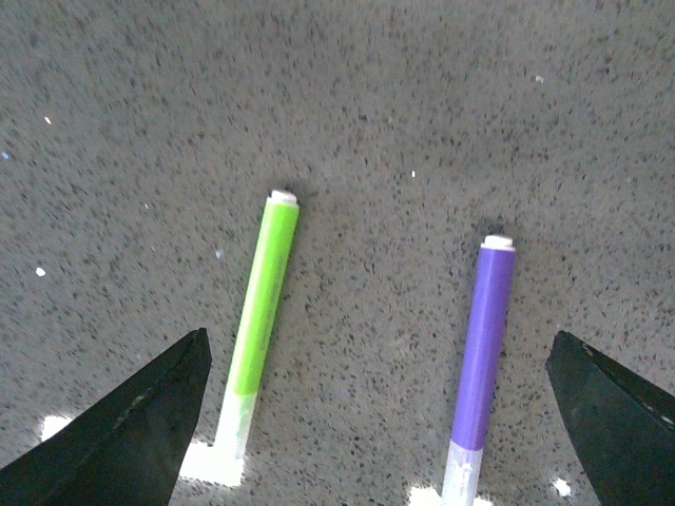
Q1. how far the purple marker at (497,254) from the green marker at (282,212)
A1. about 9.6 centimeters

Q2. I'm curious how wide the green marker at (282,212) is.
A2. about 1.4 centimeters

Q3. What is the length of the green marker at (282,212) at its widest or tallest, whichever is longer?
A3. about 12.9 centimeters

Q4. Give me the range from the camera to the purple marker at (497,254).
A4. about 18.2 centimeters

